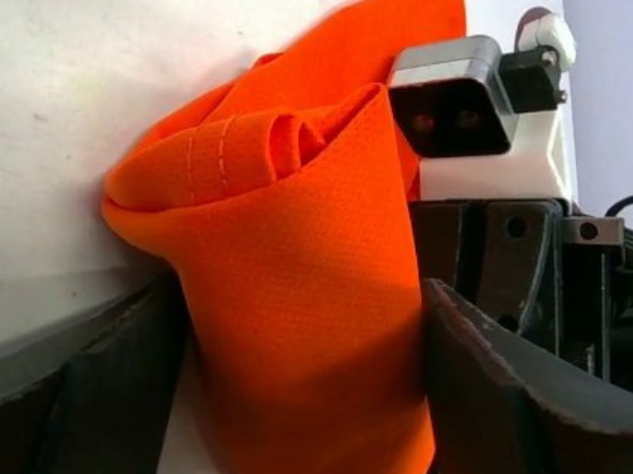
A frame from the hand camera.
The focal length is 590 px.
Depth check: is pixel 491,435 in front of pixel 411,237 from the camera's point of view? yes
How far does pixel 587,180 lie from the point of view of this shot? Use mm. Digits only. 749
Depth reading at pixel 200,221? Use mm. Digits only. 110
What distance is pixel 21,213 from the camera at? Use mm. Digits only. 121
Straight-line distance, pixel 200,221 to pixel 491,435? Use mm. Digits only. 62
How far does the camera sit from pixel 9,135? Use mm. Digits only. 119
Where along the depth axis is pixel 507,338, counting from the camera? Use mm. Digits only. 102
